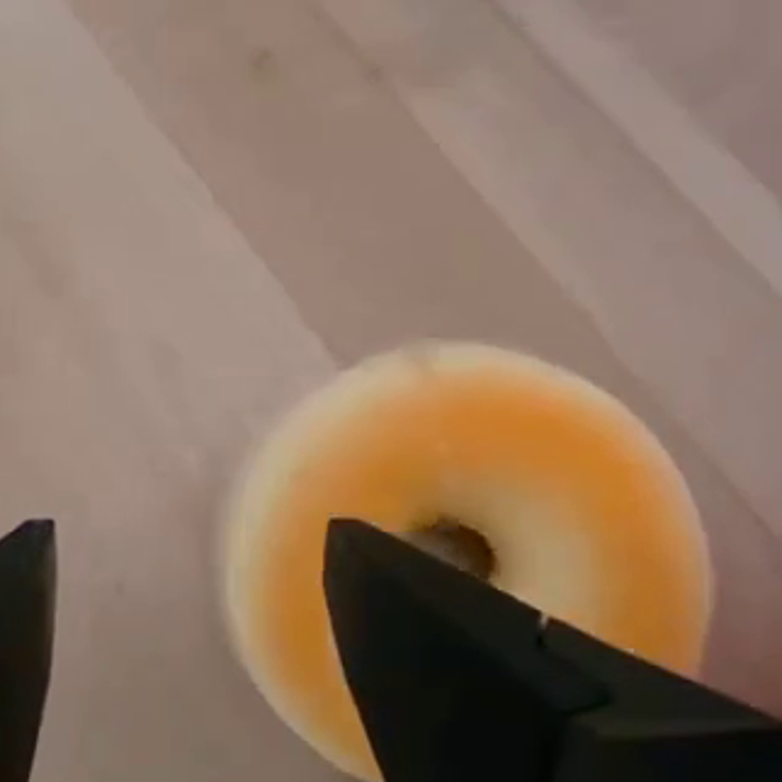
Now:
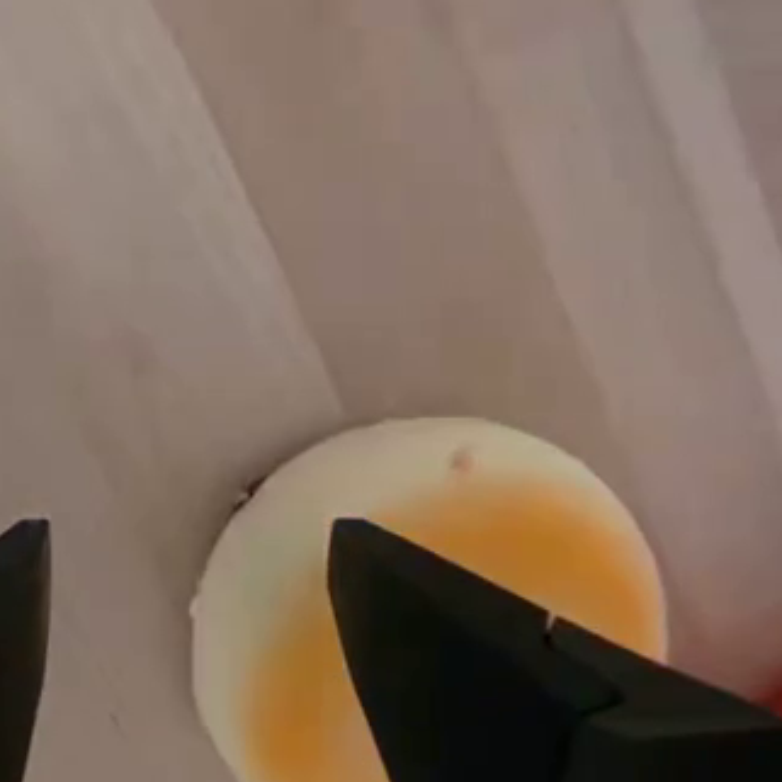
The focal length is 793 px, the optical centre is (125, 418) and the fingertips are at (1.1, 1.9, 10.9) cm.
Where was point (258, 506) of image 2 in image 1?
[262, 454]
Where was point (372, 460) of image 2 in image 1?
[356, 385]
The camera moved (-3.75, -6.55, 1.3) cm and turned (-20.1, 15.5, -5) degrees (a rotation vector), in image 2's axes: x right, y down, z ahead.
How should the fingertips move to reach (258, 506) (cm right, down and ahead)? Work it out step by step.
In image 1: (262, 454)
Lens distortion: small
Without the rotation = (262, 454) rotated by (20.1, -15.5, 5) degrees = (54, 170)
Shift in y = 170 - 506 = -336 px
Pixels from centre = 170 - 418 = -248 px
Depth = (focal length · move down - pixels from centre · move ahead) / shift = (793 · (-6.55) - (-248) · 1.3) / (-336) = (-5194.15 - (-322.4)) / (-336) = -4871.75 / (-336) = 14.5 cm
Right of the camera = (x - centre x) · depth / focal length = (258 - 125) · 14.5 / 793 = 2.4 cm
Down from the camera = (y - centre y) · depth / focal length = (506 - 418) · 14.5 / 793 = 1.6 cm
From the fingertips = (right, down, depth) - fingertips = (2.4, 1.6, 14.5) - (1.1, 1.9, 10.9) = (1.3, -0.3, 3.6) cm
Between the fingers? no
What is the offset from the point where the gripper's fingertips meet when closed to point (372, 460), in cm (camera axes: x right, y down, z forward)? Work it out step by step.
In image 1: (356, 385)
Lens distortion: small
Without the rotation = (356, 385) rotated by (20.1, -15.5, 5) degrees = (157, 109)
Shift in y = 109 - 460 = -351 px
Pixels from centre = 109 - 418 = -309 px
Depth = (focal length · move down - pixels from centre · move ahead) / shift = (793 · (-6.55) - (-309) · 1.3) / (-351) = (-5194.15 - (-401.7)) / (-351) = -4792.45 / (-351) = 13.7 cm
Right of the camera = (x - centre x) · depth / focal length = (372 - 125) · 13.7 / 793 = 4.3 cm
Down from the camera = (y - centre y) · depth / focal length = (460 - 418) · 13.7 / 793 = 0.7 cm
From the fingertips = (right, down, depth) - fingertips = (4.3, 0.7, 13.7) - (1.1, 1.9, 10.9) = (3.2, -1.2, 2.8) cm
Between the fingers? no
